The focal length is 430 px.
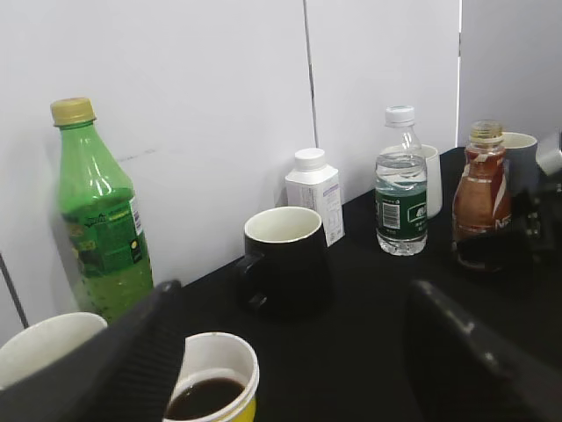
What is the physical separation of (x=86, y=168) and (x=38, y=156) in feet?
0.163

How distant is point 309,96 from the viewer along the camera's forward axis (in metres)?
0.589

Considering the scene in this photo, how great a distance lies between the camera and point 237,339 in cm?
29.3

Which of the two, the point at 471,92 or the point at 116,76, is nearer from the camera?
the point at 116,76

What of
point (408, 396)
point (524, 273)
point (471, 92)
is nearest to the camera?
point (408, 396)

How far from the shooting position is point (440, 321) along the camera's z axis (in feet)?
0.281

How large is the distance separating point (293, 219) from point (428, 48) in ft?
1.528

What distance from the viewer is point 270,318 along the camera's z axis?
16.90 inches

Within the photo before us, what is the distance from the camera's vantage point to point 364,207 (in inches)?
25.84

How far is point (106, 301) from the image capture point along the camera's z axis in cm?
38.9

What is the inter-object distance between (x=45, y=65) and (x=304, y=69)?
0.313 metres

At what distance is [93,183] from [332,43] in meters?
0.384

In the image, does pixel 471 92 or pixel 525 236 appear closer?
pixel 525 236

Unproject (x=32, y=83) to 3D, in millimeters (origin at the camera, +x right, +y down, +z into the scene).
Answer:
(-207, -95, 364)

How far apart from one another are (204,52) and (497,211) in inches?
13.94

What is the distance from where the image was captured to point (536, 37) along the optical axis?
75.7 cm

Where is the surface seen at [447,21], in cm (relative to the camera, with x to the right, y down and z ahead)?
(29.7, -31.3, 77.9)

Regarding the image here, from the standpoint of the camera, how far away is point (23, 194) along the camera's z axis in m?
0.372

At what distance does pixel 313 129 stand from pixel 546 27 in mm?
470

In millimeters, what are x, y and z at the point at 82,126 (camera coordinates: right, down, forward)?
(-165, -59, 362)

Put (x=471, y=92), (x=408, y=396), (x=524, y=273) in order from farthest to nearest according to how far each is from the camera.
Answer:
(x=471, y=92) > (x=524, y=273) > (x=408, y=396)

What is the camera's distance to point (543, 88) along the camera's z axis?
2.546 feet

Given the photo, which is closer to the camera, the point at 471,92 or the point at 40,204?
the point at 40,204
